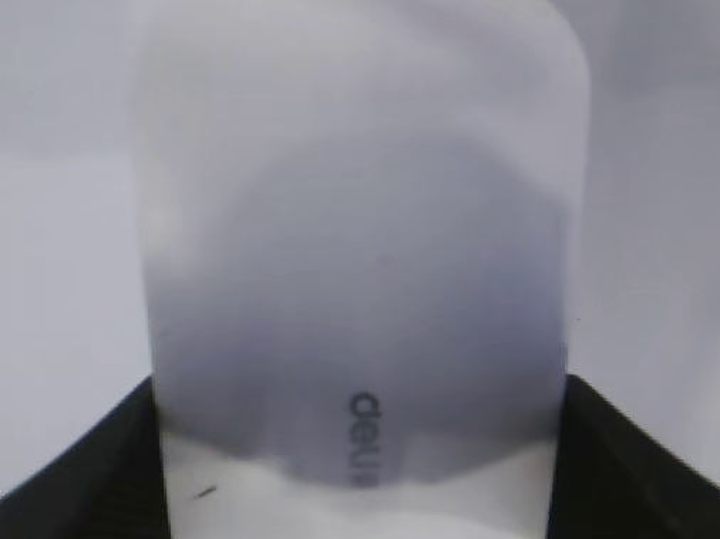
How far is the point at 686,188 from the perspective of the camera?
31.5 cm

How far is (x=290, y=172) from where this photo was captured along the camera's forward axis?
0.093 metres

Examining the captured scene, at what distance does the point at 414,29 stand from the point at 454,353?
0.148ft

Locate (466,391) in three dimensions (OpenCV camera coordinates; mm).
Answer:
(16, 18, 103)

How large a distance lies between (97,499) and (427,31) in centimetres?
7.0

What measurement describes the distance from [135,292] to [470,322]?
0.203 metres

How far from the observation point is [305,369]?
0.100 metres

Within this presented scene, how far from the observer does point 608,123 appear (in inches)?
12.02

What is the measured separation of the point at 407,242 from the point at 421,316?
0.011 metres

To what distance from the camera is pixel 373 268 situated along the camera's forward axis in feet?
0.316

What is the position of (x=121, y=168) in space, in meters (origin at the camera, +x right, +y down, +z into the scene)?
(-0.091, -0.039, 0.270)

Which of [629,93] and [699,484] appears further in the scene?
[629,93]

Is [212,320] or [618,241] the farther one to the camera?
[618,241]

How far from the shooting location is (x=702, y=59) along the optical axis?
31.0 cm

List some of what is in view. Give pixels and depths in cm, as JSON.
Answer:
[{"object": "white eraser", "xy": [360, 239], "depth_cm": 9.5}]

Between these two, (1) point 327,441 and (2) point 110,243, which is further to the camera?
(2) point 110,243

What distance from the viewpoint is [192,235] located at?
95mm

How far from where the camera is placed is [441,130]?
0.093 metres
